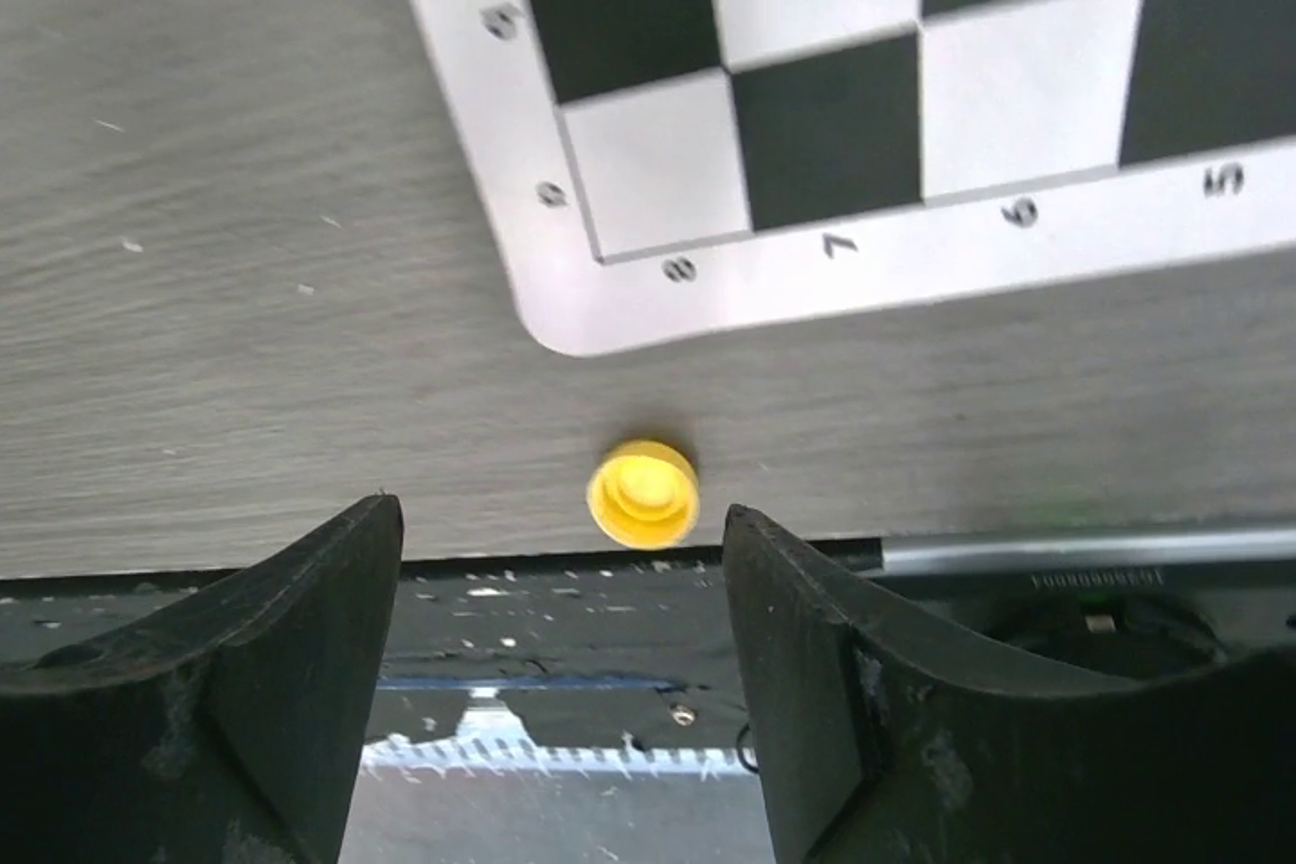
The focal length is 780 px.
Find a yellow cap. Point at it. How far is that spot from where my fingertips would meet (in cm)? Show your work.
Where the fingertips would meet: pixel (557, 522), depth ≈ 14.9 cm
Yellow cap: pixel (639, 494), depth ≈ 22.9 cm
Forward = object depth - fingertip depth = 22.9 - 14.9 = 8.0 cm
Right of the fingertips ≈ 2.3 cm
Down from the fingertips ≈ 0.1 cm
Total distance = √(forward² + right² + down²) = √(8.0² + 2.3² + 0.1²) = 8.3 cm
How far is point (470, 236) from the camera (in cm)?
19.4
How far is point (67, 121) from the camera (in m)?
0.192
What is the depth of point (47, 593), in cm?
33.3
